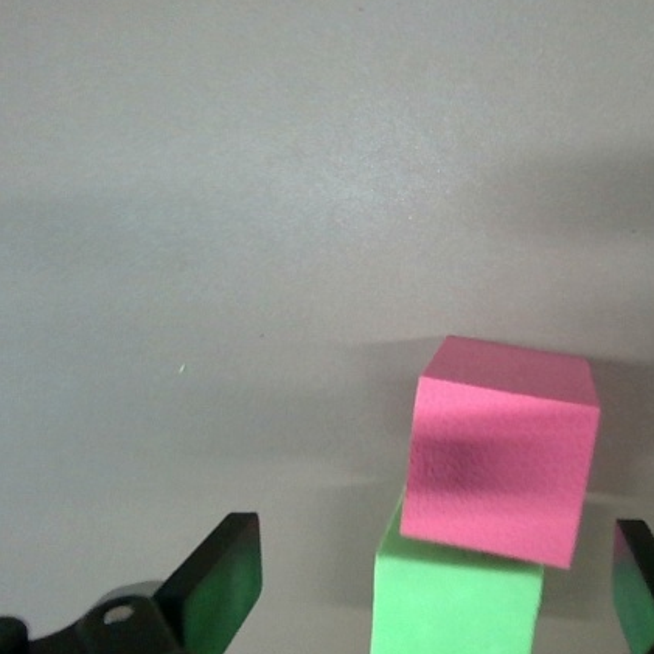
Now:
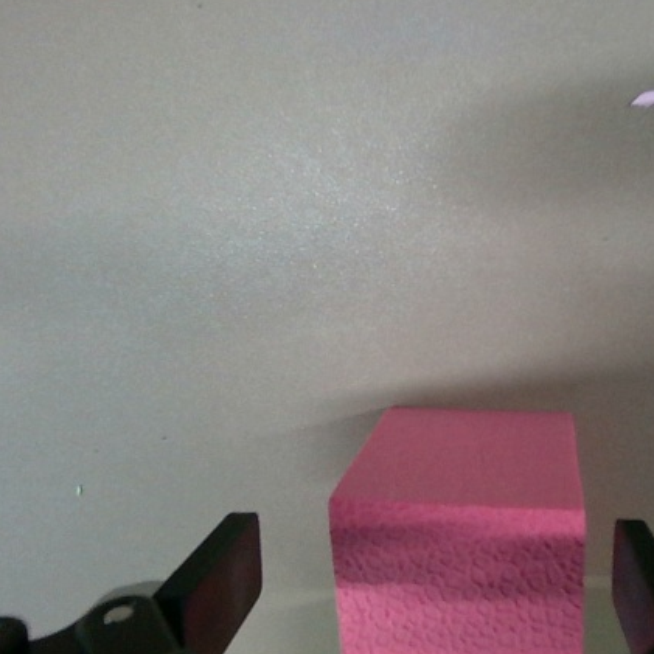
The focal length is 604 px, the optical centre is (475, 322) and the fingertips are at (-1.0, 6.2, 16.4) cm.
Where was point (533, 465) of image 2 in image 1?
[559, 379]
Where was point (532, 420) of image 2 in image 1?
[556, 358]
